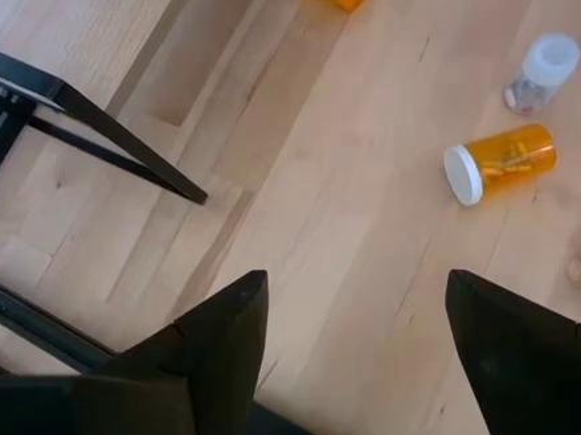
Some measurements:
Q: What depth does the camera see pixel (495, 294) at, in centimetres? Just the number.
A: 8.6
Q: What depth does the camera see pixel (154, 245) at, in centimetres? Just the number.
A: 36.3
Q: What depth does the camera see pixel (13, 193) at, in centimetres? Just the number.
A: 39.5
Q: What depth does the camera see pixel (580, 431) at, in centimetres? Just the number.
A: 5.6
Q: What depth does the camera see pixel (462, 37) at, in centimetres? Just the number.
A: 35.9
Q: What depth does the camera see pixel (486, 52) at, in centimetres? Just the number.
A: 35.2
